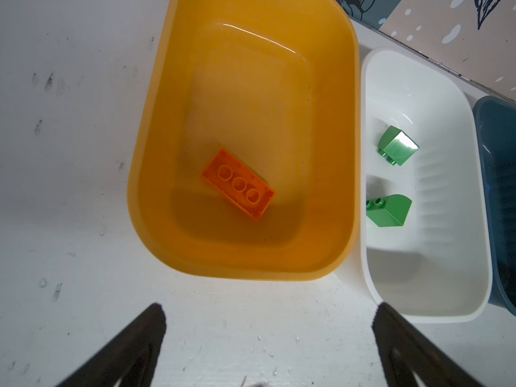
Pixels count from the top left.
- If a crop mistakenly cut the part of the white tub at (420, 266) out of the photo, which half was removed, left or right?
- right
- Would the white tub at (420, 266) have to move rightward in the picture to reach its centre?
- no
